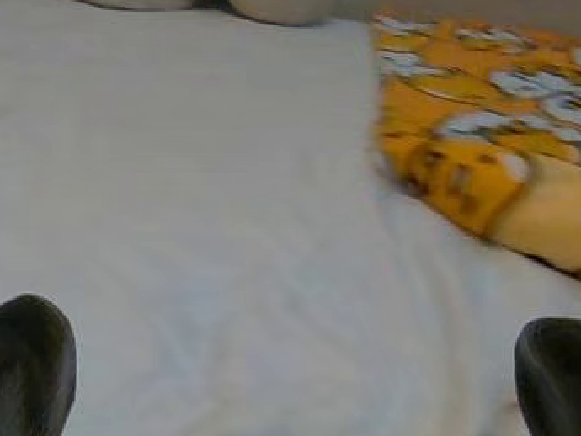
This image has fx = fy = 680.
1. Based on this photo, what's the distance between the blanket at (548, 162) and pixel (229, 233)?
Roughly 24.9 centimetres.
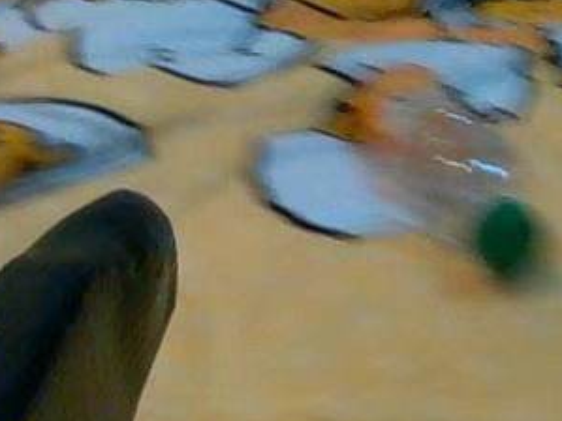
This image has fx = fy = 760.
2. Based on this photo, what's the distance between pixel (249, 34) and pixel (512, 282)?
Roughly 33.2 centimetres.
